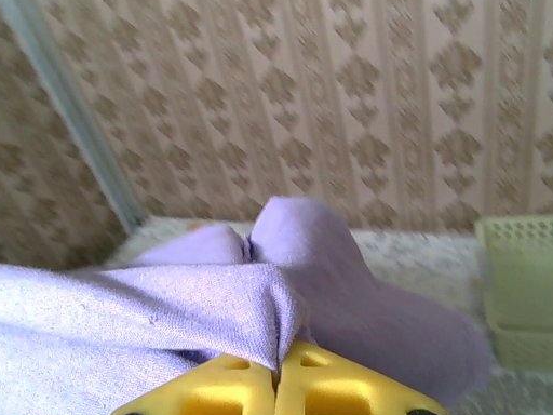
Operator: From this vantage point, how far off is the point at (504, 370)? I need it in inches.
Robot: That's 20.9 inches.
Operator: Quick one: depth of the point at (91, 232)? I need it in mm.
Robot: 1004 millimeters.
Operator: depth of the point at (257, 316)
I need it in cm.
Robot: I'd estimate 8.7 centimeters.
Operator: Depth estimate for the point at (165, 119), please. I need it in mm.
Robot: About 869 millimeters from the camera.
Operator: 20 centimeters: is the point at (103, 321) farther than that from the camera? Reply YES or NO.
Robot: NO
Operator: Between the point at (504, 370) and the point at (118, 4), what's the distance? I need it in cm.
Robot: approx 83.3 centimeters
